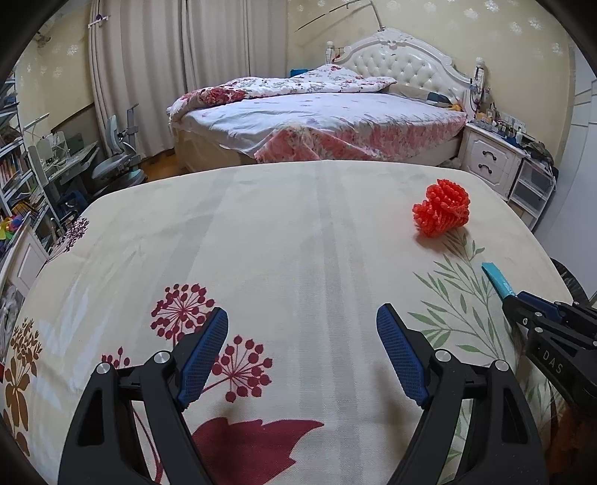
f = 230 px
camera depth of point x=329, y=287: 6.8in
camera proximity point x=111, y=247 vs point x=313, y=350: point x=313, y=350
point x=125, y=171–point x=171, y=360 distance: 91.0in
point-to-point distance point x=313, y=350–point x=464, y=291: 5.5in
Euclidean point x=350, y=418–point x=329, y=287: 3.8in
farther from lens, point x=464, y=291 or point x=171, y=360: point x=464, y=291
